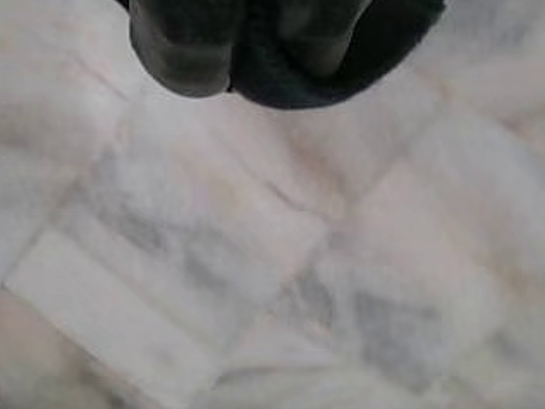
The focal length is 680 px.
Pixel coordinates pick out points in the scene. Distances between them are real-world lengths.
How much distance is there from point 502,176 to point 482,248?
94mm

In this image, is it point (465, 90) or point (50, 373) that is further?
point (50, 373)

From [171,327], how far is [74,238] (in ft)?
0.540

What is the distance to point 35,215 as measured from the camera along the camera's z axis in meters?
0.754

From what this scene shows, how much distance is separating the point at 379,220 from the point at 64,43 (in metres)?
0.389

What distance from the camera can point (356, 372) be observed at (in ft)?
2.935

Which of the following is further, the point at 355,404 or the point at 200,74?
the point at 355,404

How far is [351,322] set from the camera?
2.803ft

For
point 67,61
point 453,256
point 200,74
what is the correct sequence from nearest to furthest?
point 200,74
point 67,61
point 453,256

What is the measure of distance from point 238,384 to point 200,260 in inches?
7.64

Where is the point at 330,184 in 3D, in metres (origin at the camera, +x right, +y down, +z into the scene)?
(0.063, -0.024, 0.756)

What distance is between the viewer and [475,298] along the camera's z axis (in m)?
0.849

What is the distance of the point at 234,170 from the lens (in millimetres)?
739

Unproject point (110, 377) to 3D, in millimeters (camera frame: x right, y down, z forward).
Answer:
(-204, 215, 878)

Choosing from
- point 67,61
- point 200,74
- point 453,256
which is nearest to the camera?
point 200,74

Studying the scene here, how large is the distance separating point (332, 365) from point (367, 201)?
23.5 centimetres

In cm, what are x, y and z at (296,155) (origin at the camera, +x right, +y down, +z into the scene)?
(2.5, -5.4, 73.4)

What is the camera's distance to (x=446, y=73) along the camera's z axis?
2.290 ft

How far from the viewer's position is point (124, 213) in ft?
2.489

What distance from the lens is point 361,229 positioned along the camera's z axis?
788 millimetres

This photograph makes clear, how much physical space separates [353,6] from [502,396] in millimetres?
943

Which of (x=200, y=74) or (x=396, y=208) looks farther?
(x=396, y=208)

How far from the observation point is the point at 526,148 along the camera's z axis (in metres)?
0.750
